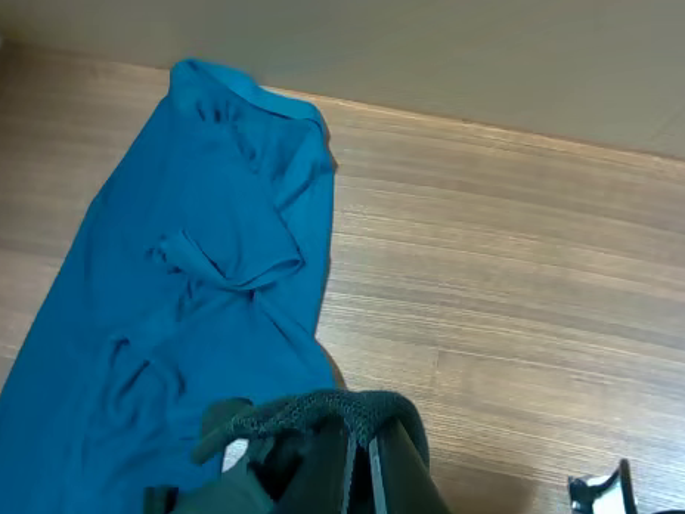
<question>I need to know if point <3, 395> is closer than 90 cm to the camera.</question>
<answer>yes</answer>
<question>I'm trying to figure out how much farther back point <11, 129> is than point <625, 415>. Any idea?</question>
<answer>approximately 15.4 cm</answer>
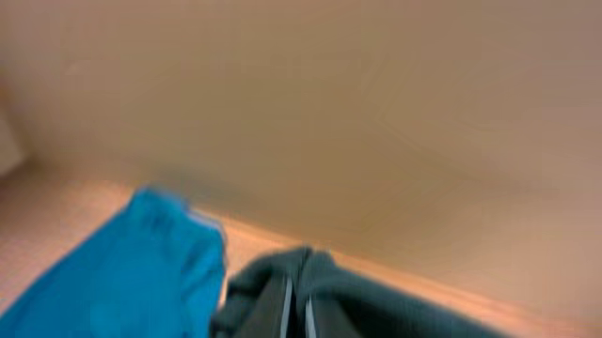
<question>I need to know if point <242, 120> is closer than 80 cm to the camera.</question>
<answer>yes</answer>
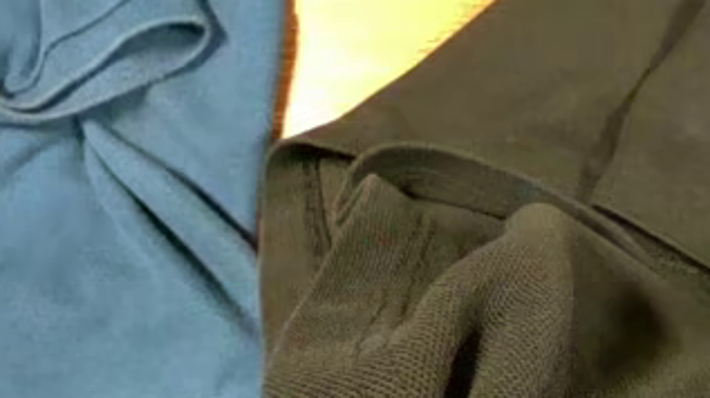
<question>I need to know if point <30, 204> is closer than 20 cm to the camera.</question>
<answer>no</answer>
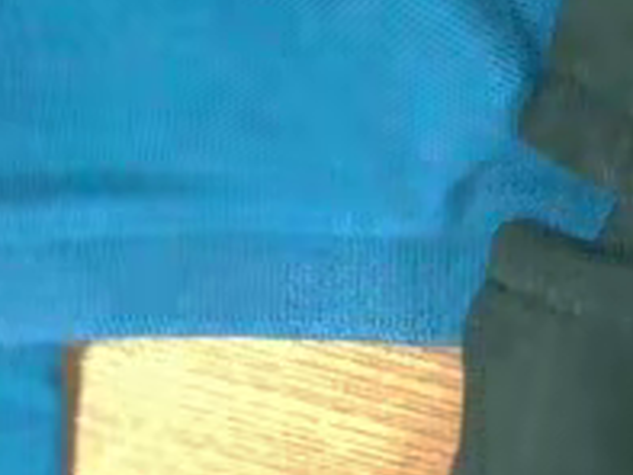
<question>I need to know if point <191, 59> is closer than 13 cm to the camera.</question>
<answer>no</answer>
